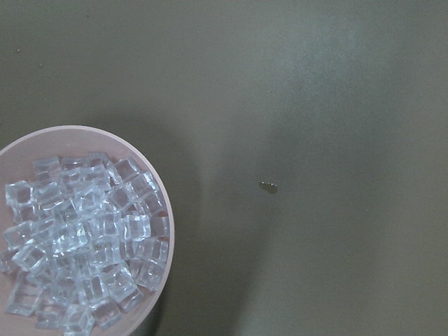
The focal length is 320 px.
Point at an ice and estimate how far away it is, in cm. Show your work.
Pixel: (106, 313)
Edges: (95, 318), (117, 308)
Size in pixels = √((117 - 95)² + (318 - 308)²) = 24 px
True size ≈ 2.2 cm
Depth = focal length · true size / size in pixels = 320 · 2.2 / 24 = 29.3 cm
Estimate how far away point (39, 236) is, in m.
0.310
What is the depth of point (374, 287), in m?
0.339
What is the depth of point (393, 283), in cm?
33.8
